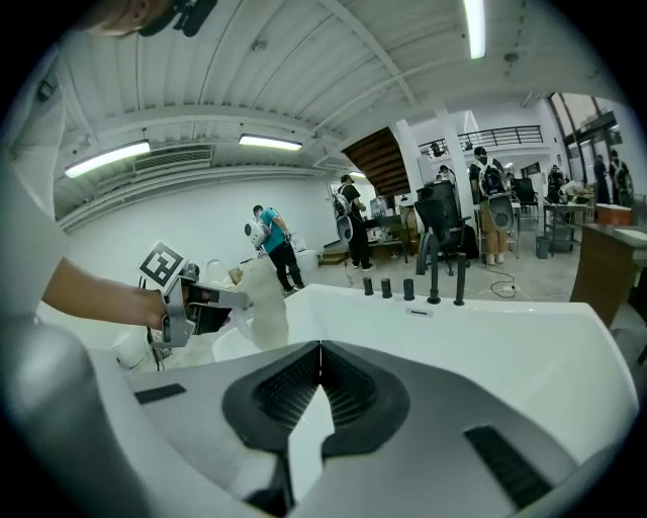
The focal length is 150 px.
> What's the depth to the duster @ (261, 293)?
Measured from the camera, the duster @ (261, 293) is 0.25 m away.
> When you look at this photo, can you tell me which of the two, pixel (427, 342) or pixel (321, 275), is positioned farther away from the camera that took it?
From the camera's viewpoint, the farther of pixel (427, 342) and pixel (321, 275) is pixel (321, 275).
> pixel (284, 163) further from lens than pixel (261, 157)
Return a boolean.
True
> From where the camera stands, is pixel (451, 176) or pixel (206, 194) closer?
In the depth comparison of pixel (451, 176) and pixel (206, 194), the closer one is pixel (206, 194).
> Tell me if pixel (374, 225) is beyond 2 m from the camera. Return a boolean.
True
